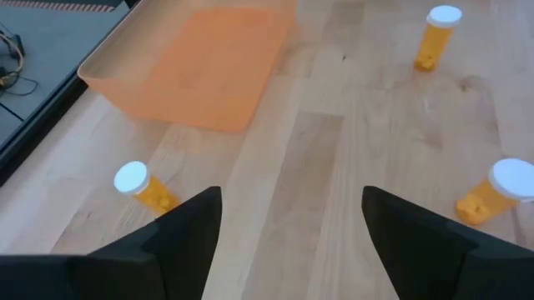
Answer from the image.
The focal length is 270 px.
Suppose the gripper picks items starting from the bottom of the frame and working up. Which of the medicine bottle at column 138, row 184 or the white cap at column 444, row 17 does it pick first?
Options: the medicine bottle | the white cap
the medicine bottle
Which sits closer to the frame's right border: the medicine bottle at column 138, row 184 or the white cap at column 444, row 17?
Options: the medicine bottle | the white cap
the white cap
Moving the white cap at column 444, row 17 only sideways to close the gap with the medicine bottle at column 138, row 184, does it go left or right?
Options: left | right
left
